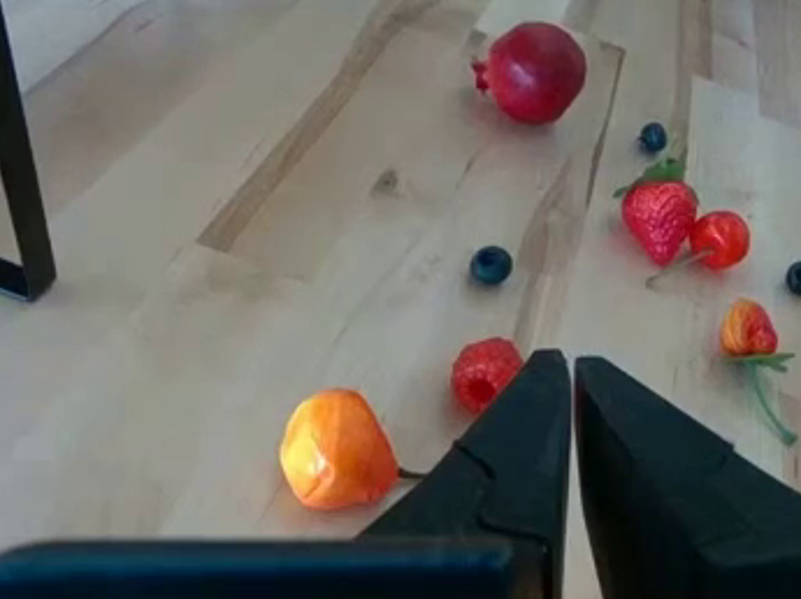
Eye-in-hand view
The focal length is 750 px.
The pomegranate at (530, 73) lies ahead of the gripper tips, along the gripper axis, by 10.7 in.
